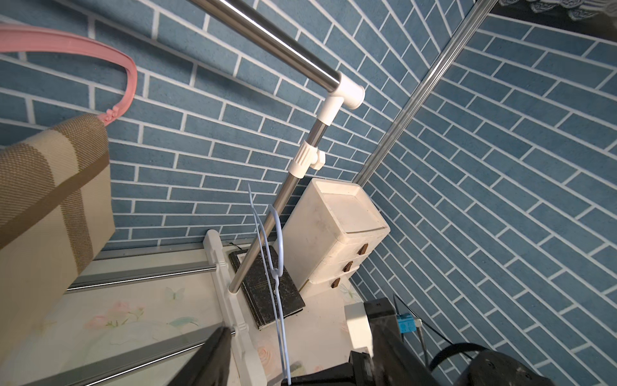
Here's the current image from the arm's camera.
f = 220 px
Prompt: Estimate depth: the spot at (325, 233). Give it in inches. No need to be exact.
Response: The spot at (325, 233) sits about 22 inches away.

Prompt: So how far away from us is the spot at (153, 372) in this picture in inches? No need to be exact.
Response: Close to 15 inches.

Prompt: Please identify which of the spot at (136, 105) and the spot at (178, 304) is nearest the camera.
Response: Closer: the spot at (136, 105)

